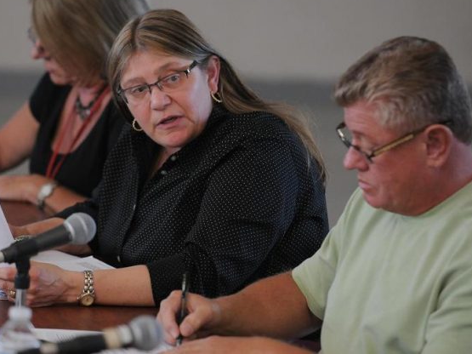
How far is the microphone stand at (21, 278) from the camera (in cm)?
675.7
